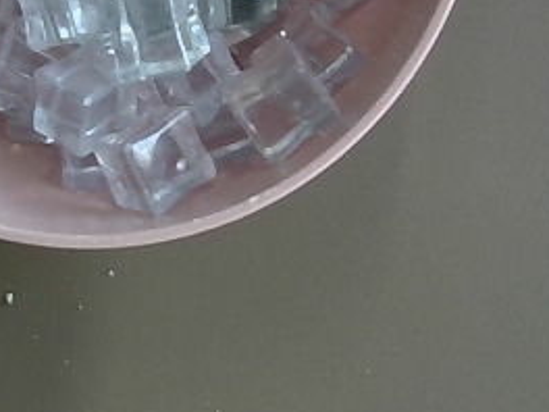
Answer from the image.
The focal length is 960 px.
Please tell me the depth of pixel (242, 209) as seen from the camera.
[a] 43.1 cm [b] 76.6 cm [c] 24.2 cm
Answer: [c] 24.2 cm
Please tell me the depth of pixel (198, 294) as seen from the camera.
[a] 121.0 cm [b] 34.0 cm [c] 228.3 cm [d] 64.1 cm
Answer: [b] 34.0 cm
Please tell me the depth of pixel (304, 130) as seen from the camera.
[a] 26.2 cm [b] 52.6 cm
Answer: [a] 26.2 cm
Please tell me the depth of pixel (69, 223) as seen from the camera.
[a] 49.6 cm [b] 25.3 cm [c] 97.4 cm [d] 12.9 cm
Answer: [b] 25.3 cm
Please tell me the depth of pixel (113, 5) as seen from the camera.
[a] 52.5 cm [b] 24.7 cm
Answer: [b] 24.7 cm
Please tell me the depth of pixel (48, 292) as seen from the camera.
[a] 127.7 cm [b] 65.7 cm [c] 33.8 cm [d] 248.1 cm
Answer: [c] 33.8 cm
